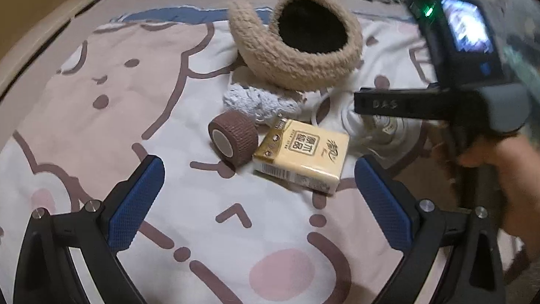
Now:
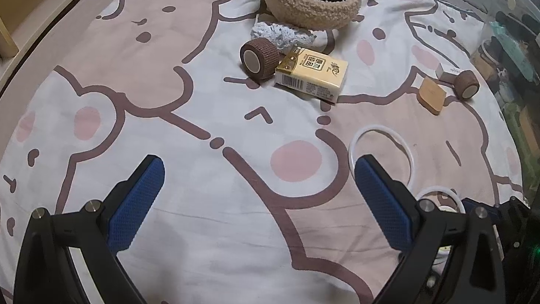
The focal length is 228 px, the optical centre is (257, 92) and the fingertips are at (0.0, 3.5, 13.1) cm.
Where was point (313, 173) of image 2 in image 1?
[303, 289]
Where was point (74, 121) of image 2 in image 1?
[31, 203]
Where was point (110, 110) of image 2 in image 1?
[64, 197]
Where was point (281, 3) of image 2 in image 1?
[259, 60]
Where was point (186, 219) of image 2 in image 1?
out of view
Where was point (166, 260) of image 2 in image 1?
out of view
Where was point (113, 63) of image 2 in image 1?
[67, 136]
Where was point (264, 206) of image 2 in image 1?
out of view
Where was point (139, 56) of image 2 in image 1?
[94, 127]
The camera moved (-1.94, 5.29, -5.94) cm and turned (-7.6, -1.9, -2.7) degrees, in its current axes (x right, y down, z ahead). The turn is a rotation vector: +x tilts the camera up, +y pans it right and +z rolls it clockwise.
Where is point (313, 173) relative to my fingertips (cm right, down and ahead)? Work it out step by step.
Match in image 1: (303, 289)
Lens distortion: too large to triangulate
Depth by eye ~ 18.9 cm
Right of the camera ~ 4.9 cm
Down from the camera ~ 7.2 cm
Offset = (right, down, depth) - fingertips = (4.9, 7.2, 18.9) - (0.0, 3.5, 13.1) = (4.9, 3.7, 5.8) cm
Would the fingertips close on that exact spot? no
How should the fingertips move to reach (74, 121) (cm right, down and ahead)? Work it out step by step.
Match in image 1: (31, 203)
Lens distortion: too large to triangulate
Depth by eye ~ 20.1 cm
Right of the camera ~ -21.3 cm
Down from the camera ~ 3.3 cm
Offset = (right, down, depth) - fingertips = (-21.3, 3.3, 20.1) - (0.0, 3.5, 13.1) = (-21.3, -0.2, 7.0) cm
Would the fingertips close on that exact spot? no
